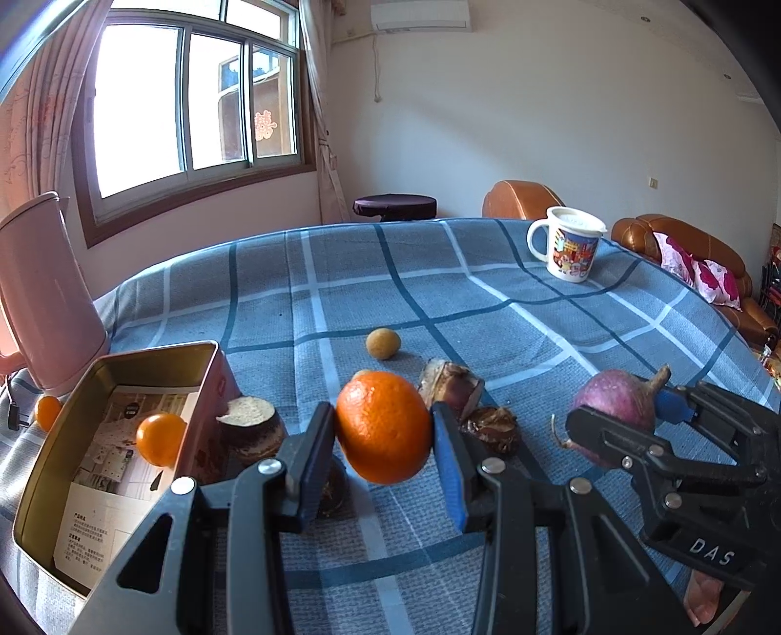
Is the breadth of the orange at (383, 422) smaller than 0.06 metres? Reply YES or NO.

YES

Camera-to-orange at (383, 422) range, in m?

0.102 metres

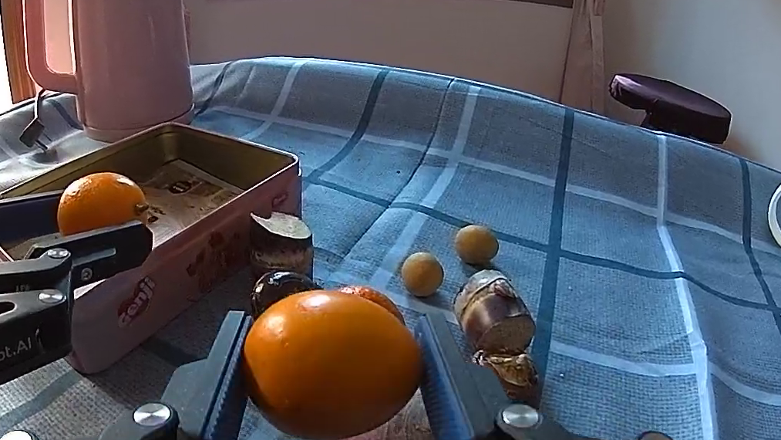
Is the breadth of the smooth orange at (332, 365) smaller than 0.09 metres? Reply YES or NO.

YES

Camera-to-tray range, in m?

0.258 metres

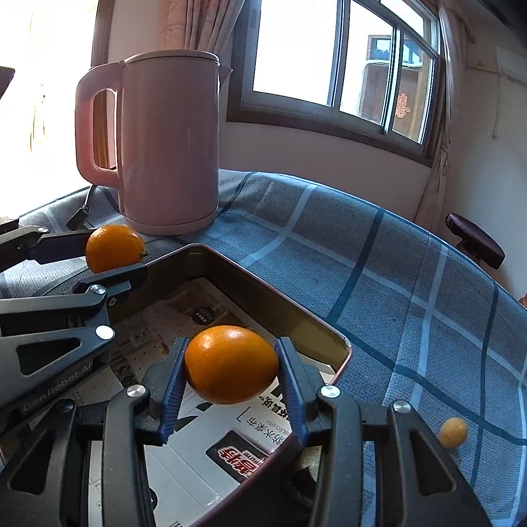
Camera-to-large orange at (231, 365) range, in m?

0.090 metres

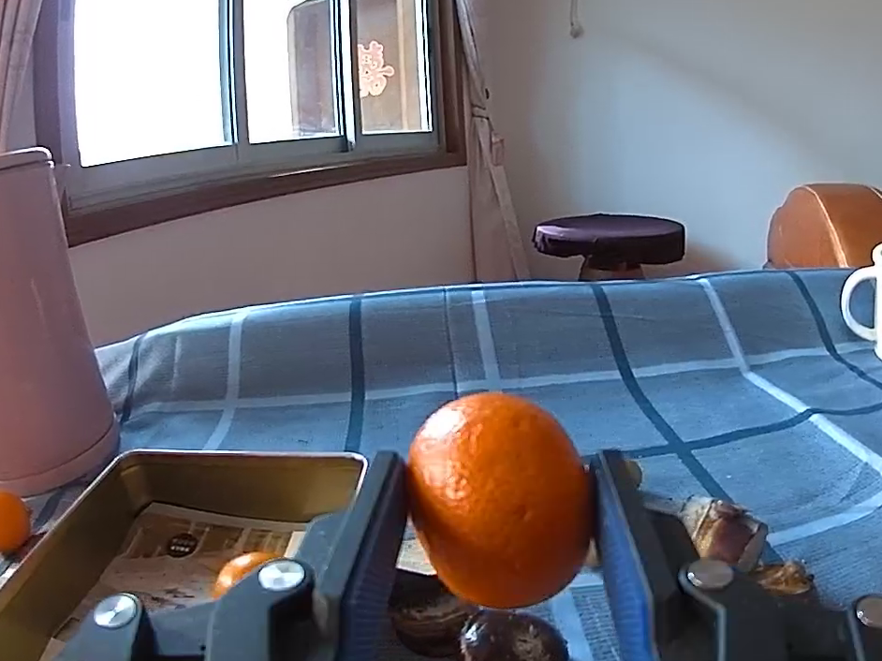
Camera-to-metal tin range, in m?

0.272 metres

